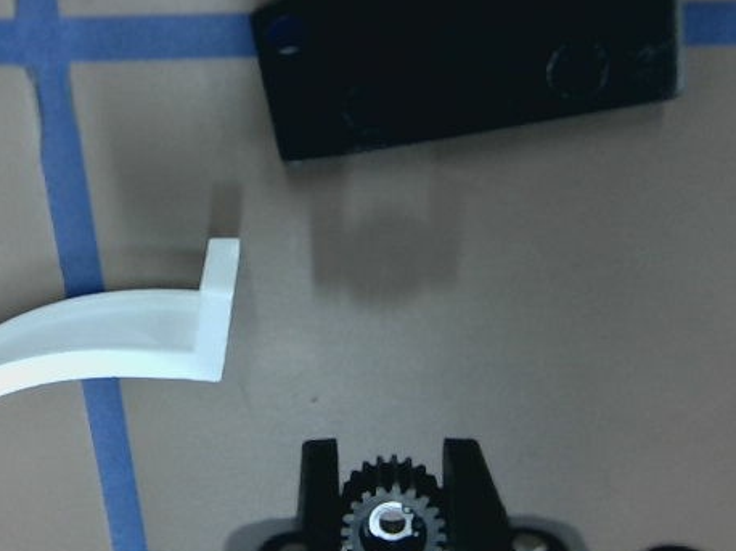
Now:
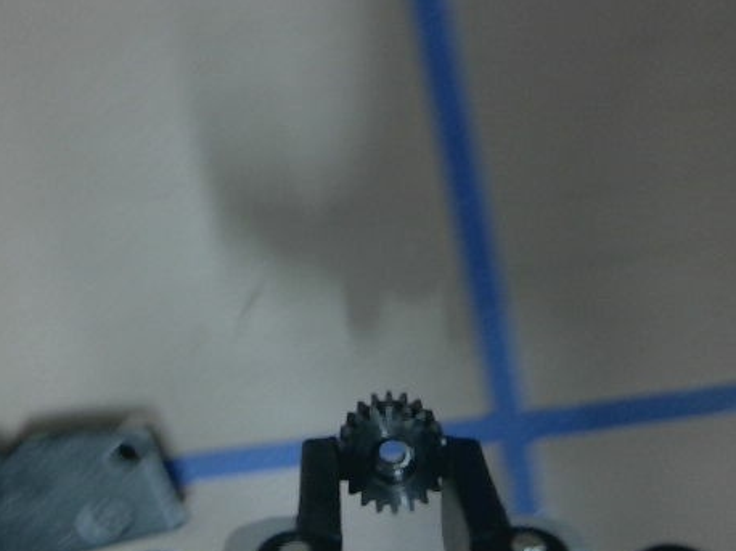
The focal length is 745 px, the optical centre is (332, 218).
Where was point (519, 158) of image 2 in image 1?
out of view
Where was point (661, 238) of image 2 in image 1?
out of view
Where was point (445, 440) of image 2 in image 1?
on the gripper
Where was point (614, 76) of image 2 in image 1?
out of view
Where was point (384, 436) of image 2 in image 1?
moved
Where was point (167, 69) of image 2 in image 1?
out of view
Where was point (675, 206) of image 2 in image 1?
out of view
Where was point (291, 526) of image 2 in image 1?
on the gripper
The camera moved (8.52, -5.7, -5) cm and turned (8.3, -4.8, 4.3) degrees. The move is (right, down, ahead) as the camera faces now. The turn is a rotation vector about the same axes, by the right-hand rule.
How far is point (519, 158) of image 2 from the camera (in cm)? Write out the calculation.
Match in image 1: out of view, so can't triangulate
Depth by eye: about 20.7 cm
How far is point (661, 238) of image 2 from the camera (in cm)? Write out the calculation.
Match in image 1: out of view, so can't triangulate
Depth by eye: about 21.1 cm
